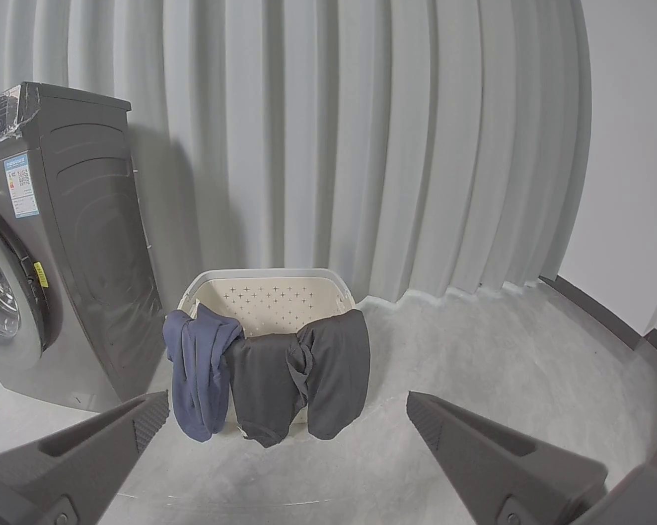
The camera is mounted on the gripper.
**Question:** What is the true 3D distance from point [309, 33] to point [231, 319]?
A: 20.4cm
B: 33.4cm
C: 54.7cm
D: 89.6cm
**Answer:** D

**Question:** Distance of point [451, 277] from the lens?
A: 63.7cm
B: 131.4cm
**Answer:** B

**Question:** Find the distance between point [307, 481] and point [44, 234].
A: 41.7cm
B: 75.5cm
**Answer:** B

